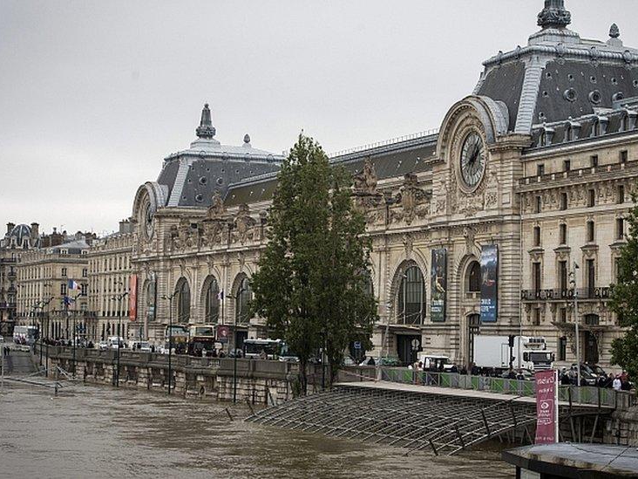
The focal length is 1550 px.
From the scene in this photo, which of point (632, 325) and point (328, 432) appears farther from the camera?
point (328, 432)

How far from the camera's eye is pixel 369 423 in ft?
247

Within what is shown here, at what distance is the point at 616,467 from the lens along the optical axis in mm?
35327

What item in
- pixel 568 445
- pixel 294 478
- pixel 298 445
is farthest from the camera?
pixel 298 445

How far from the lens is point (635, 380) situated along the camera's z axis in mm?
62607

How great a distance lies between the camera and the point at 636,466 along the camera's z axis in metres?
35.3

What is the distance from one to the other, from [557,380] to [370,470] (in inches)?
388

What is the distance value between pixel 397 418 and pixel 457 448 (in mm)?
7077

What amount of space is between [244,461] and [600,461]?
1355 inches

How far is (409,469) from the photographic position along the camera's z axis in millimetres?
62966

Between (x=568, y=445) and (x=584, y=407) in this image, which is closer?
(x=568, y=445)

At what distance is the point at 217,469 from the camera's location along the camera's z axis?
6567 centimetres

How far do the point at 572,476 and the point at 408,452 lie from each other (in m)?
32.3

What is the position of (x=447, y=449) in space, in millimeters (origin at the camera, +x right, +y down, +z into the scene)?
(5644, 9224, 67767)

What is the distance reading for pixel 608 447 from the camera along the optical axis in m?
40.2

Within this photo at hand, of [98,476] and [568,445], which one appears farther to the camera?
[98,476]

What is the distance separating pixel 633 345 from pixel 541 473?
2634 centimetres

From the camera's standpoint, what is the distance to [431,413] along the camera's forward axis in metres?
72.7

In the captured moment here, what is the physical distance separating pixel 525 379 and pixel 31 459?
24.1m

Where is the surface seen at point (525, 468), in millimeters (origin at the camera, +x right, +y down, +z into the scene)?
(5083, 5632, 38022)

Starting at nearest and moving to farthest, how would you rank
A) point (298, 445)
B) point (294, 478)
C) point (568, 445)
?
1. point (568, 445)
2. point (294, 478)
3. point (298, 445)

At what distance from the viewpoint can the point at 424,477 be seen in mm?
60736

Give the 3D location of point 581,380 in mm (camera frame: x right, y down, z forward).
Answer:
(13439, 7222, 78786)
